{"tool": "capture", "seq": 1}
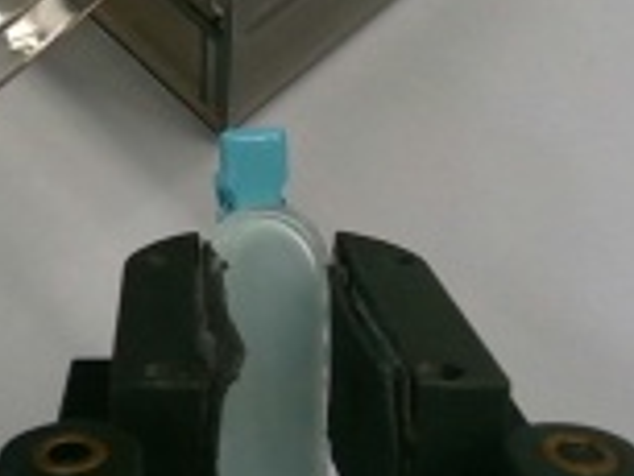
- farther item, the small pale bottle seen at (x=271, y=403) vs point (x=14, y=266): Point (x=14, y=266).
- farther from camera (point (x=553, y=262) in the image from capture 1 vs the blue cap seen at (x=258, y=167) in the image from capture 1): Point (x=553, y=262) in the image from capture 1.
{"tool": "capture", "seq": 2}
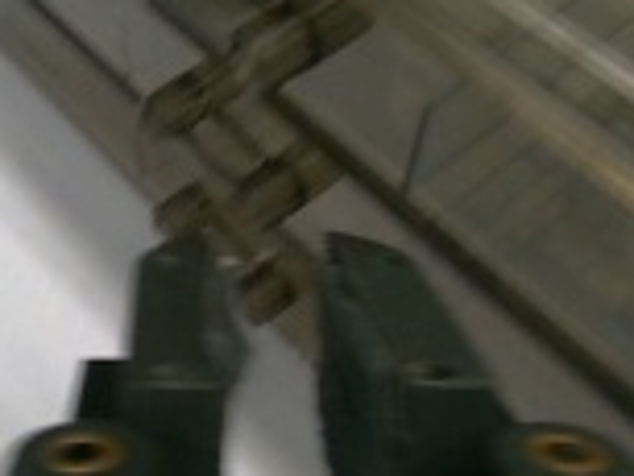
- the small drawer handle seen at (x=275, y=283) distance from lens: 175 mm.
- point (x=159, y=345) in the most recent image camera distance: 82 mm.
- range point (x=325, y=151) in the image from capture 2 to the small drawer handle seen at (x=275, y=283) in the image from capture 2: 50 mm.
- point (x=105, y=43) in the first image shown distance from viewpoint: 207 mm.
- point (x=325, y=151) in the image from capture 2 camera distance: 131 mm.
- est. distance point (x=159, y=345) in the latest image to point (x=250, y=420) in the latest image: 108 mm.
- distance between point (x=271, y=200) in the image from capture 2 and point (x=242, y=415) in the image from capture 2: 62 mm.
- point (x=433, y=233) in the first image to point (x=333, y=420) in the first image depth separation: 100 mm.
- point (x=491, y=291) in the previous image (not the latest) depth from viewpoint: 193 mm.
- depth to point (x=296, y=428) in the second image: 185 mm.
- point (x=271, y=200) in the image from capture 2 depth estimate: 141 mm.
